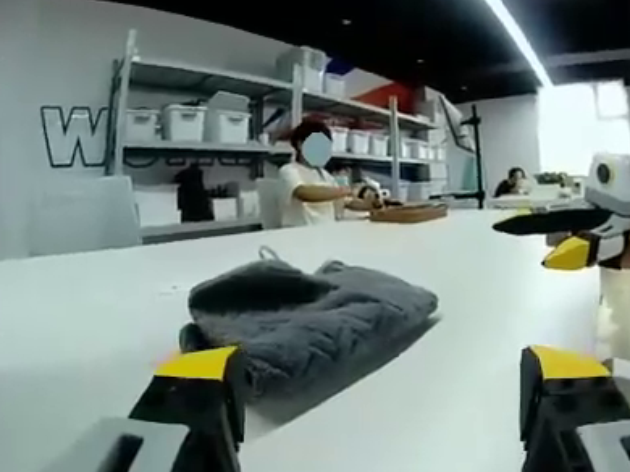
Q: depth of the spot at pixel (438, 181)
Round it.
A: 468 cm.
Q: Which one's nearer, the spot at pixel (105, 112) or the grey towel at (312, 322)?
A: Going with the grey towel at (312, 322).
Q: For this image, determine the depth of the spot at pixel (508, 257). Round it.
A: 65 cm.
